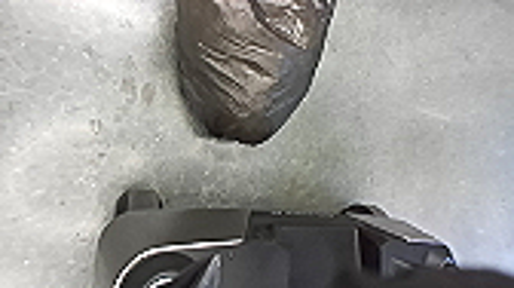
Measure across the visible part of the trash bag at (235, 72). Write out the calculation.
Actual size ≈ 24.3 cm
Edges: (178, 72), (313, 72)
Apparent size = 313 - 178 = 135 px
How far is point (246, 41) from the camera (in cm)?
42.2
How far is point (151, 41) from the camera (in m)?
0.56
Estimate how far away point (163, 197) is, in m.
0.58
